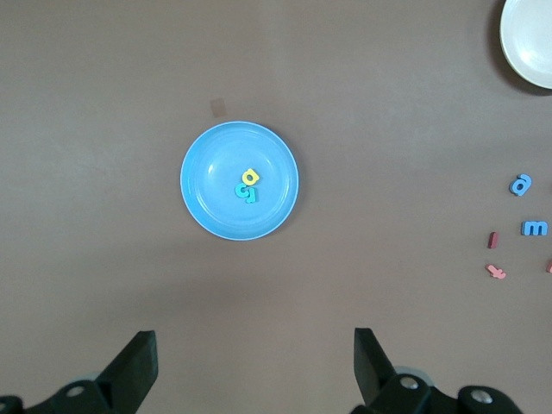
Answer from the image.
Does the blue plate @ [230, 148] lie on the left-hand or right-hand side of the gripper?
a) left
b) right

a)

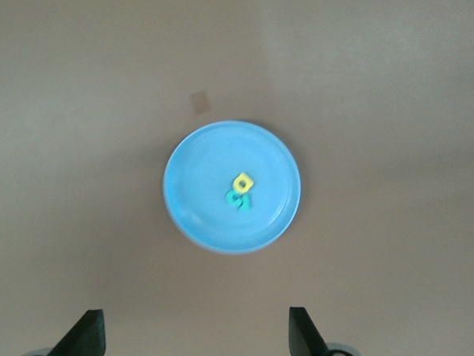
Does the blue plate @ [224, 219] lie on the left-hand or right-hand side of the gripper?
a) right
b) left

a)

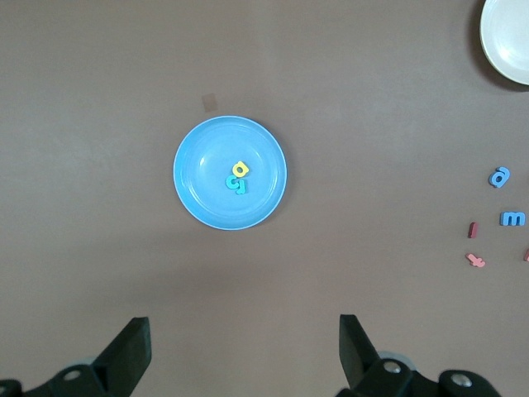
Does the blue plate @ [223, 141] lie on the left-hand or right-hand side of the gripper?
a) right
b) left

b)

